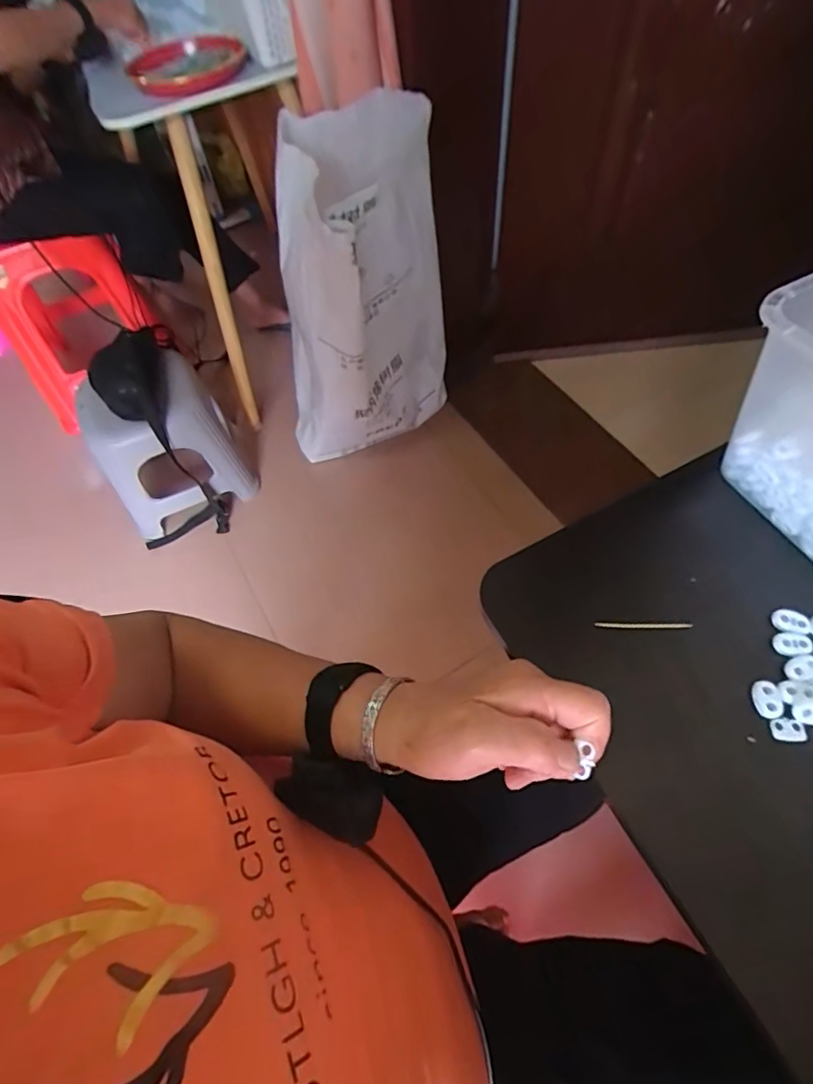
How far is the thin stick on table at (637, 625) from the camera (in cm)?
36.7
